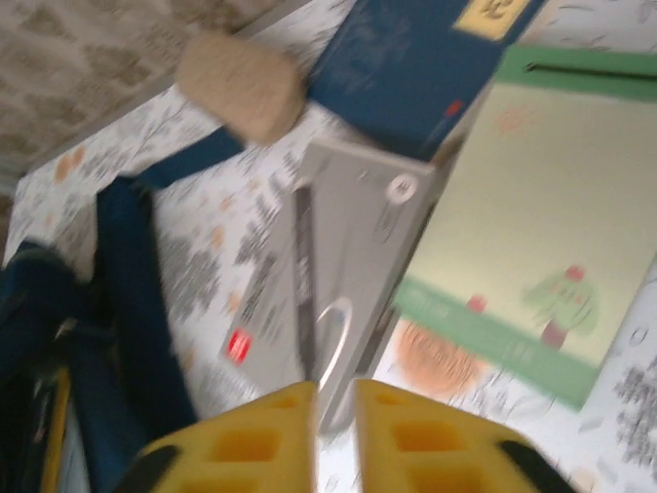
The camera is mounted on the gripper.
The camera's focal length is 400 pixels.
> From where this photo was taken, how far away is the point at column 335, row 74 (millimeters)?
Around 268 millimeters
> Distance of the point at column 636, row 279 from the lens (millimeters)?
Around 152 millimeters
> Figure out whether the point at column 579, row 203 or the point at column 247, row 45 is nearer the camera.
The point at column 579, row 203
